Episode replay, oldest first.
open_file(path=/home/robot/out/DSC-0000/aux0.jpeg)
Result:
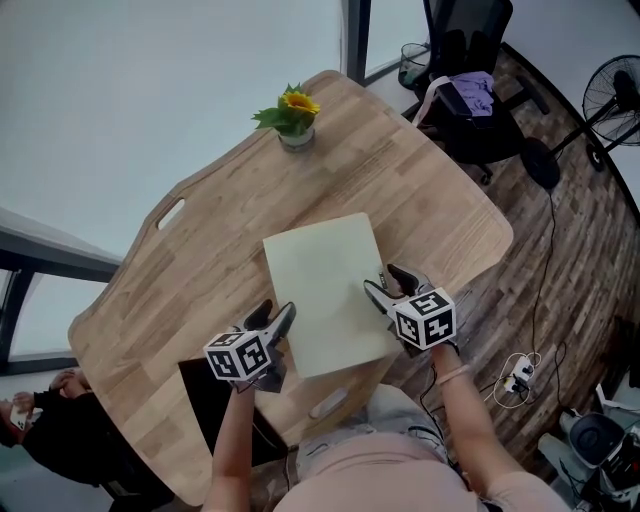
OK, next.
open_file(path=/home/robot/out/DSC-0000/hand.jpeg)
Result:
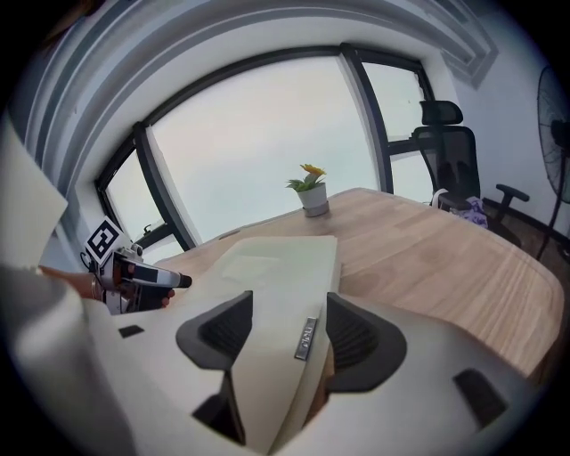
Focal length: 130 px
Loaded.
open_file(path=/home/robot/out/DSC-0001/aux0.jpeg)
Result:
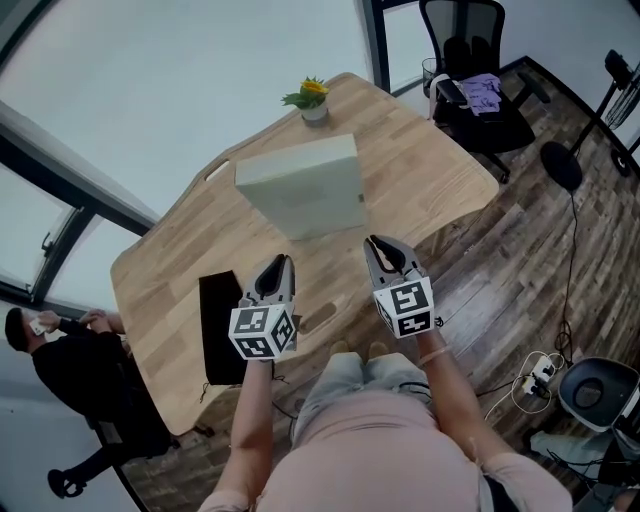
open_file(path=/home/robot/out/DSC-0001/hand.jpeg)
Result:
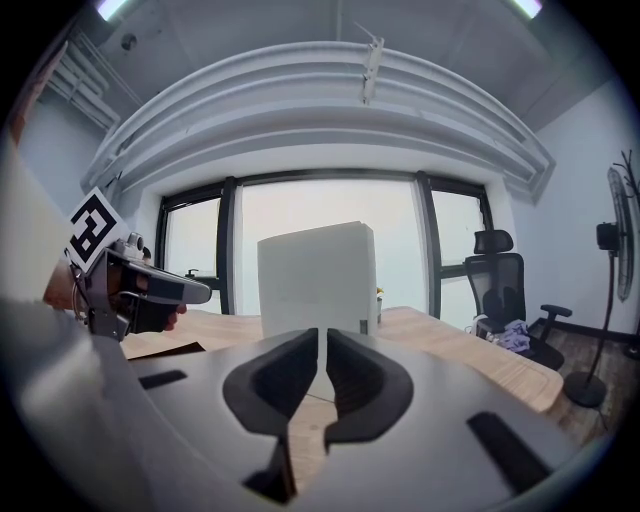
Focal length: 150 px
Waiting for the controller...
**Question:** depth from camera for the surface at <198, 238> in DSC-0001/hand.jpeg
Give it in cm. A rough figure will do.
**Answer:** 115 cm.

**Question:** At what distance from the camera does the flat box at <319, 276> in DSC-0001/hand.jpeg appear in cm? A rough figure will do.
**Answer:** 24 cm.

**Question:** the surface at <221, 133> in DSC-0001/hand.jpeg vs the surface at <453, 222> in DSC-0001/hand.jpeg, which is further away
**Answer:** The surface at <453, 222> in DSC-0001/hand.jpeg.

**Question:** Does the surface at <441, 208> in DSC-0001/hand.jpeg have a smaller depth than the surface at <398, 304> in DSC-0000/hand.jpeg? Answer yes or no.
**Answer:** No.

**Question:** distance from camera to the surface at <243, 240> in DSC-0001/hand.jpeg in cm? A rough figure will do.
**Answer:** 117 cm.

